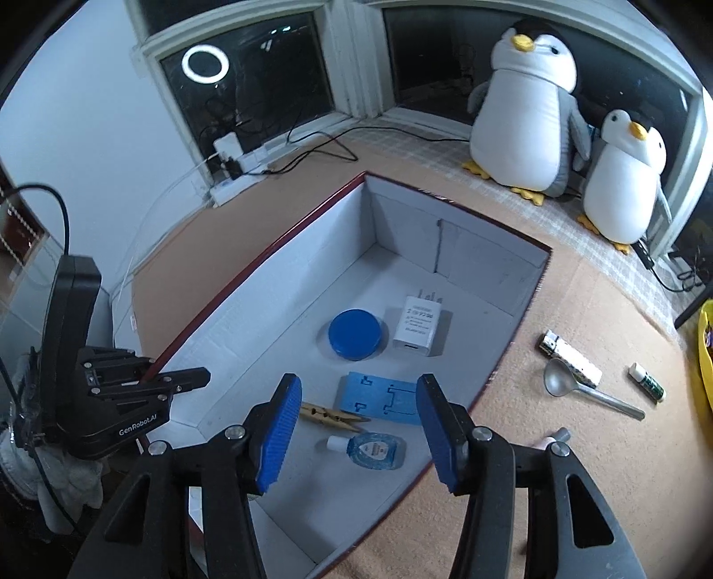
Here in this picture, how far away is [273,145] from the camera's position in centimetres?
52.4

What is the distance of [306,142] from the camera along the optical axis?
1.769 feet

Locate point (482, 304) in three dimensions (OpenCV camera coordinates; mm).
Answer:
(131, -5, 267)

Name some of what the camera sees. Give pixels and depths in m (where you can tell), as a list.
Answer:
- metal spoon (583, 388): 0.193 m
- small tube (647, 381)

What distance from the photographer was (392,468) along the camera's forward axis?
0.635ft

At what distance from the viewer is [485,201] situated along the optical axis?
35.4 centimetres

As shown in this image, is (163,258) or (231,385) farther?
(163,258)

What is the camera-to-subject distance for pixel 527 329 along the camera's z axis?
0.803 ft

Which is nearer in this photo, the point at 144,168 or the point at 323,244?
the point at 323,244

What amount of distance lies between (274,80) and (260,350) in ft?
1.89

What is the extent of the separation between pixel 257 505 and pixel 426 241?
1.002ft

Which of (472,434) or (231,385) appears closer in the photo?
(472,434)

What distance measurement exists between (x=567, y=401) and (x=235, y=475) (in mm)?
276

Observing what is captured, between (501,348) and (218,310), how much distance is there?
0.837ft

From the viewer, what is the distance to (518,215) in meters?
0.33

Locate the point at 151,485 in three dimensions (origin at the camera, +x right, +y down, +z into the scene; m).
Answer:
(-0.056, 0.048, 0.048)

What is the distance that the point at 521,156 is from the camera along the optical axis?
0.30 metres

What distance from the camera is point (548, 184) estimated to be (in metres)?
0.31
